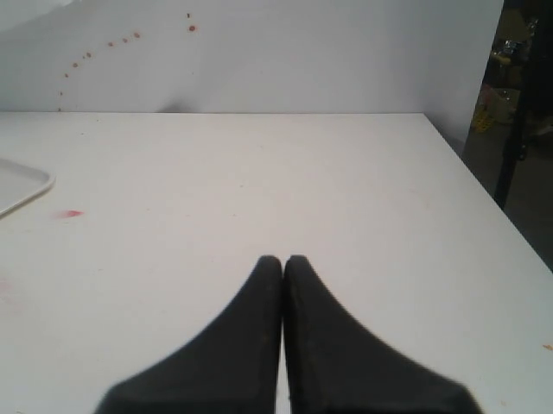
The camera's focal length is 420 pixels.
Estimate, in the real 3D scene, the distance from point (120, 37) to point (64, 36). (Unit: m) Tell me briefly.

The distance separating point (120, 37) and point (64, 36) is roughly 0.089 meters.

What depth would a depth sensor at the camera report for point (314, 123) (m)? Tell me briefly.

From the lens, point (314, 123) is about 0.709 meters away.

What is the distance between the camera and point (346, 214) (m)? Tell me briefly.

Along the camera's viewing axis, point (346, 214) is 0.479 meters out.

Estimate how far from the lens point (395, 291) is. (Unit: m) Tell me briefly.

Relative to the camera, point (395, 291) sits at a depth of 0.378 meters.

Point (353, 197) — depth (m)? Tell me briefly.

Measured from the camera, point (353, 197) is 0.511 meters away.

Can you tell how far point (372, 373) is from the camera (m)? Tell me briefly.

The distance between the lens and point (372, 373) is 0.061 meters.

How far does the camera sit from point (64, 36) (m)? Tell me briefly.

The camera is separated from point (64, 36) by 0.683 meters.

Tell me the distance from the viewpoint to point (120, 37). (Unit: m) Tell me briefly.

Point (120, 37) is at a depth of 0.683 meters.

